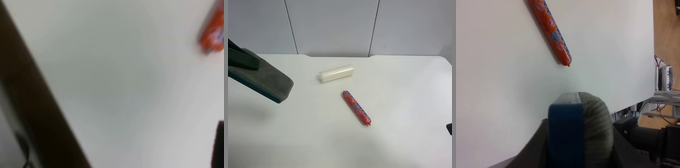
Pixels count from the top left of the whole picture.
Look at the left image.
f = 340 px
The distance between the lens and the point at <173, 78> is 36.0 centimeters.
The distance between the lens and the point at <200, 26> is 37.8 centimeters.
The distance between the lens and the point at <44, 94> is 36.8 centimeters.
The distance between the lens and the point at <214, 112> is 35.0 centimeters.
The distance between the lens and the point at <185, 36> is 37.4 centimeters.
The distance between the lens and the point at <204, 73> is 36.3 centimeters.
